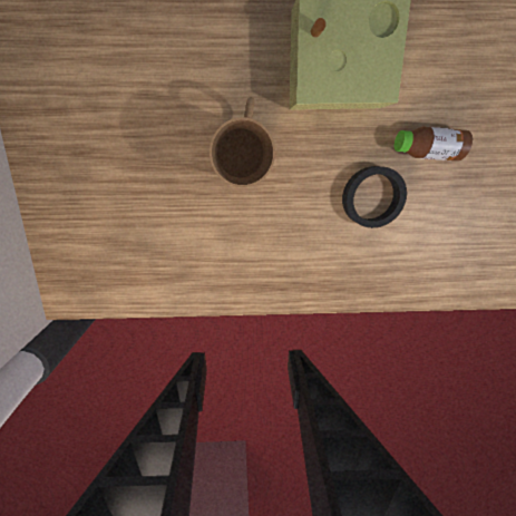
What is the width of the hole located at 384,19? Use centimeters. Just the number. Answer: 4.0
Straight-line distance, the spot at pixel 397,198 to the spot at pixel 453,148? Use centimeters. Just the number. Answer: 10.1
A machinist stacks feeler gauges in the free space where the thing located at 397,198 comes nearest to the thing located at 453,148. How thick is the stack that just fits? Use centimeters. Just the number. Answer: 2.6
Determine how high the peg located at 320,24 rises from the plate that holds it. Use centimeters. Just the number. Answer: 2.1
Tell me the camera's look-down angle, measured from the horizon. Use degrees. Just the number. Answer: 71
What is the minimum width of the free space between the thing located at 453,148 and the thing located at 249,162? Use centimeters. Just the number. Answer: 20.3
